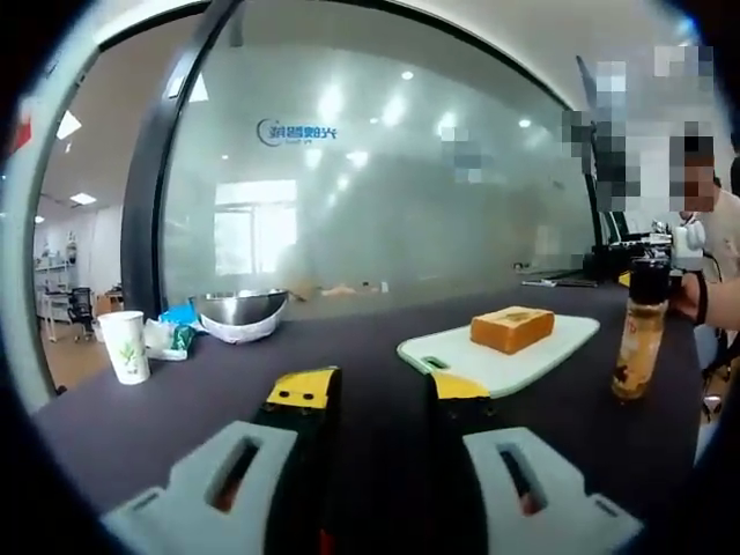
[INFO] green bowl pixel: Not in view.
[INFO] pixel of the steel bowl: (239, 311)
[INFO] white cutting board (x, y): (544, 352)
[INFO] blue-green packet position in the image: (179, 335)
